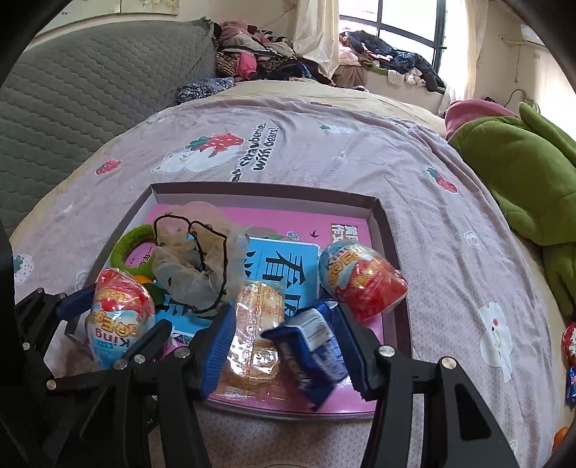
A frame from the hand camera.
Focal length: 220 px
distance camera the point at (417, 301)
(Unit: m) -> The camera is 0.19 m from the point at (417, 301).
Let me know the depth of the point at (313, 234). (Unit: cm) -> Roughly 24 cm from the viewpoint.
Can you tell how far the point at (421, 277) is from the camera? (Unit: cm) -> 21 cm from the camera.
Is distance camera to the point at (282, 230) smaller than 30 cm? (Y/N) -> Y
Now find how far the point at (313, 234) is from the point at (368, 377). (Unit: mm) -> Just about 185 mm.
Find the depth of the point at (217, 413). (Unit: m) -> Maybe 0.12 m.
